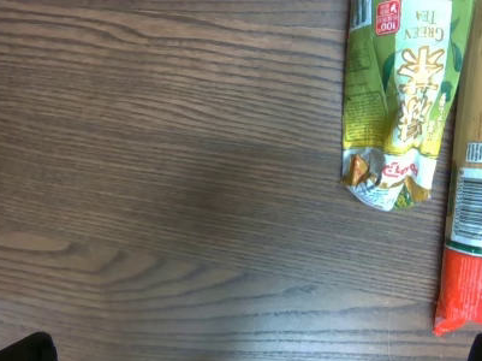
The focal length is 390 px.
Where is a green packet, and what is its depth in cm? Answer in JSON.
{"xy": [406, 40], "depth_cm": 18.7}
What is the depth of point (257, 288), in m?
0.284
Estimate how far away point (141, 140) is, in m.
0.270
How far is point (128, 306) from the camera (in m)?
0.304
